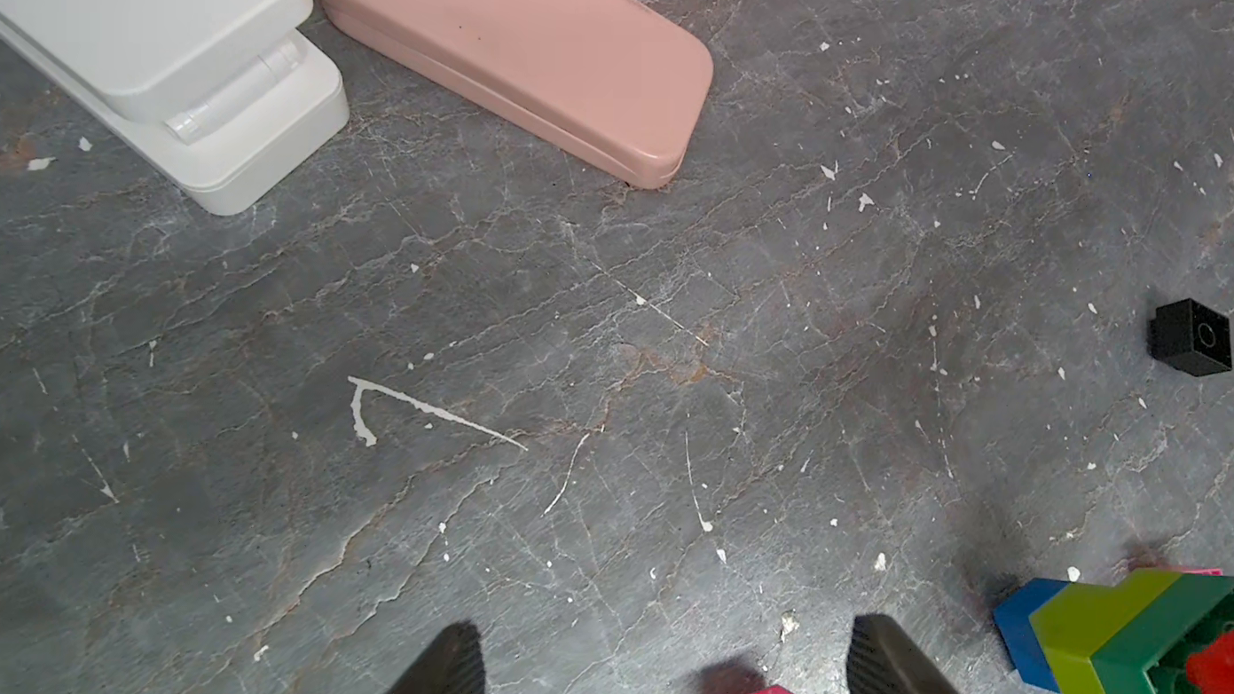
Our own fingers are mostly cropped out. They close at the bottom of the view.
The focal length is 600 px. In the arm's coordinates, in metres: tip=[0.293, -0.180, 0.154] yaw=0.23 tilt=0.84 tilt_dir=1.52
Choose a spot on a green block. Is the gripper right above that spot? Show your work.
Green block: pixel (1127, 664)
Going straight down, the gripper lands at: (556, 596)
Error right in the picture ≈ 0.183 m
Error up in the picture ≈ -0.019 m
Picture right, in the arm's axes = (cos(yaw), sin(yaw)) = (cos(0.23), sin(0.23)) = (0.974, 0.228)
Picture up, in the arm's axes = (-sin(yaw), cos(yaw)) = (-0.228, 0.974)
Move = error right · picture right + error up · picture up = 0.183 · (0.974, 0.228) + (-0.019) · (-0.228, 0.974) = (0.183, 0.023) m
New position = tip + move = (0.293, -0.180) + (0.183, 0.023) = (0.476, -0.157) m
Length of the move = √(0.183² + 0.023²) = 0.184 m
Lined up (within 0.02 m)? 0.184 ≥ 0.02, so no
